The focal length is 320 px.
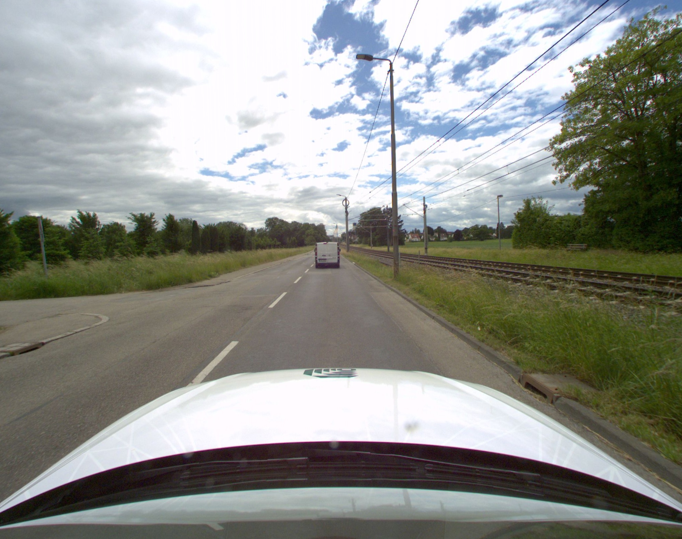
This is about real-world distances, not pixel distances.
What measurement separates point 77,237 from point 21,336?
22.3m

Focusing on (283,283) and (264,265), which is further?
(264,265)

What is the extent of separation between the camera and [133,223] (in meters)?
27.4

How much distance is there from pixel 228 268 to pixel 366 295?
15053 mm

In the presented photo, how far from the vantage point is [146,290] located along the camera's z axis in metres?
13.8

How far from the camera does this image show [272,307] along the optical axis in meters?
8.34

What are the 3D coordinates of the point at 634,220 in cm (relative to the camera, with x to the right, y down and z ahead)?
(1975, -334, 2258)

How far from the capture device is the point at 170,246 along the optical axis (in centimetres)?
2968

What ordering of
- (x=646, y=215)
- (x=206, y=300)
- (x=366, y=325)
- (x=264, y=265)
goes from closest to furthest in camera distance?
1. (x=366, y=325)
2. (x=206, y=300)
3. (x=646, y=215)
4. (x=264, y=265)

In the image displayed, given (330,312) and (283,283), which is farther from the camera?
(283,283)

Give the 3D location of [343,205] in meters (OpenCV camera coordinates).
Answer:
(0.27, -9.28, 46.51)

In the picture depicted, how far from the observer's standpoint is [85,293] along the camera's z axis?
38.9 ft

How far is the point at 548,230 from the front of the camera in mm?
32572

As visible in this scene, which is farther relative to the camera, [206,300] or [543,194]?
[543,194]

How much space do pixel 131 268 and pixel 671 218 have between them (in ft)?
107

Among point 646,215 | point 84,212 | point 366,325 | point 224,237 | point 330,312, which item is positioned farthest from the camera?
point 224,237

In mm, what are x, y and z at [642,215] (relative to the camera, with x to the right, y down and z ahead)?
(19838, -3575, 22070)

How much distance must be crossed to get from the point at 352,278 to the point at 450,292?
8649 mm

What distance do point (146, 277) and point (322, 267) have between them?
1341cm

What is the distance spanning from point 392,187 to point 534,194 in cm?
2889

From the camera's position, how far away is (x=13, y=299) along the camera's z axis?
10352 mm

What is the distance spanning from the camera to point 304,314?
7.53 m

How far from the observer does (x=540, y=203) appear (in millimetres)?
35488
